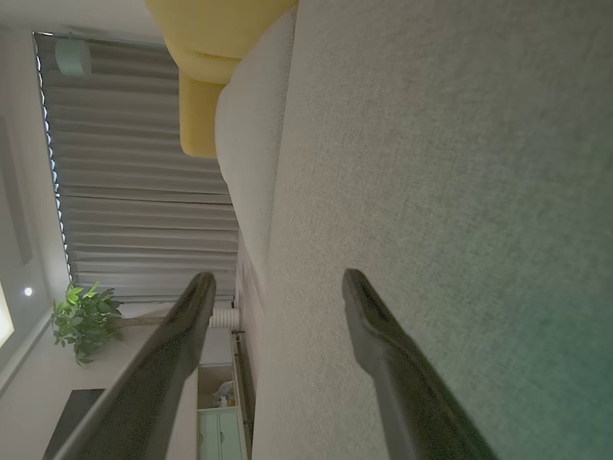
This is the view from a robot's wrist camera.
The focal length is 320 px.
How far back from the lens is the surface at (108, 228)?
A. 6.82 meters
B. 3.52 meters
B
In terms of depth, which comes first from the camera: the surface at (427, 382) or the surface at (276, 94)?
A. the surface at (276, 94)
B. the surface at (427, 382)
B
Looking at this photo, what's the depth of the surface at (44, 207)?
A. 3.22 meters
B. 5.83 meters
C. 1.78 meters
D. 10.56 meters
A
